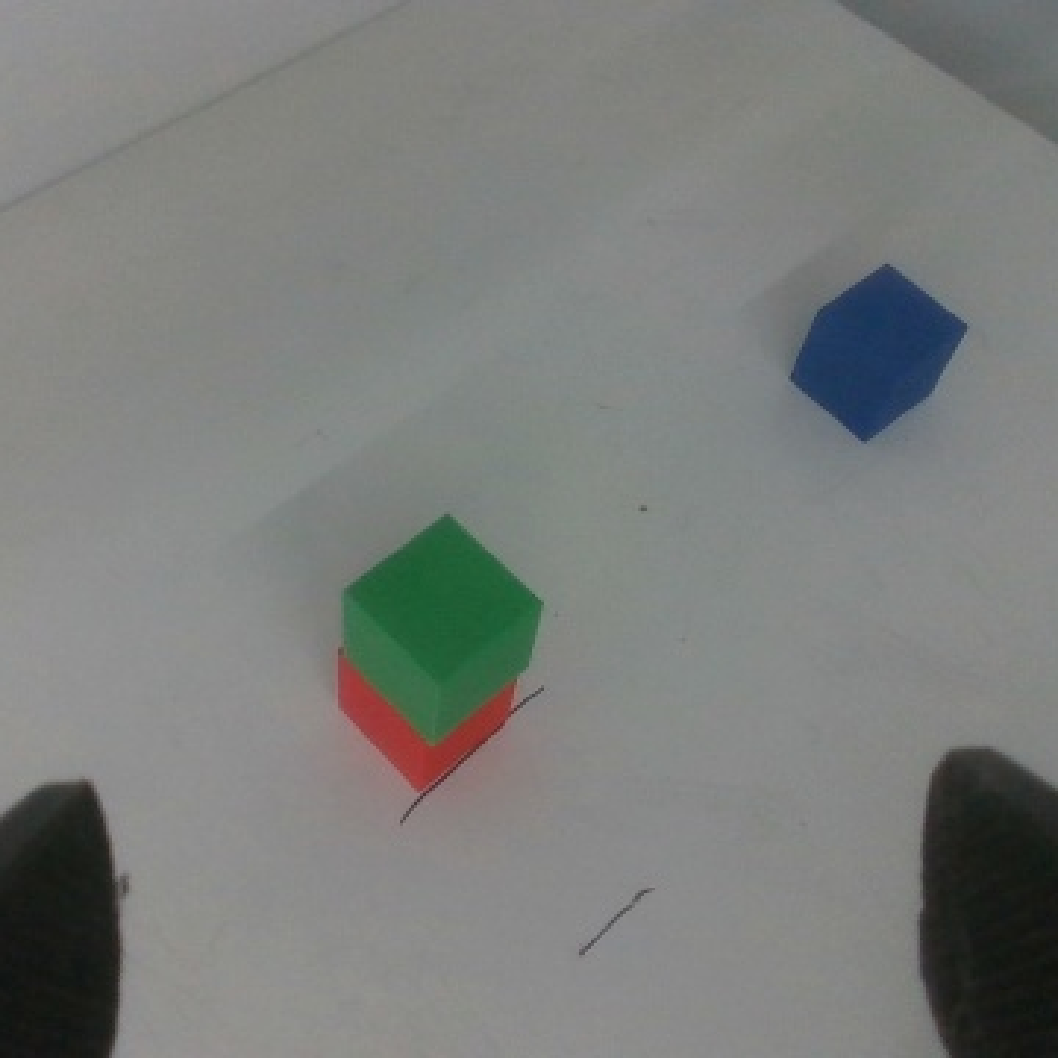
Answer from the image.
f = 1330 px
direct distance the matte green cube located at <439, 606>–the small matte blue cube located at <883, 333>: 278 mm.
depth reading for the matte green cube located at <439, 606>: 450 mm.
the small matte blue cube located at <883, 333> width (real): 66 mm.
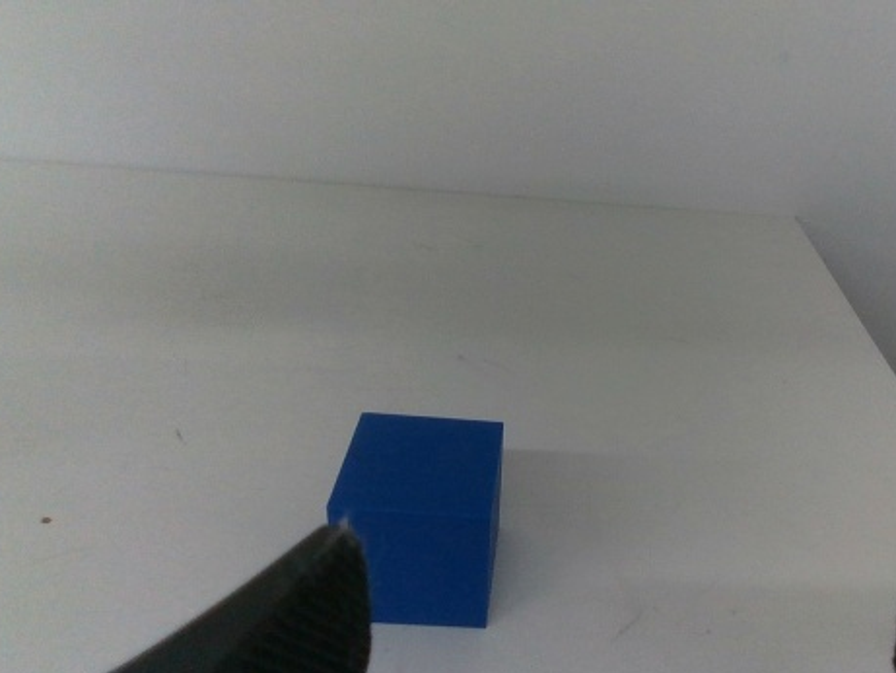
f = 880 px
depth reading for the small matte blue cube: 279 mm.
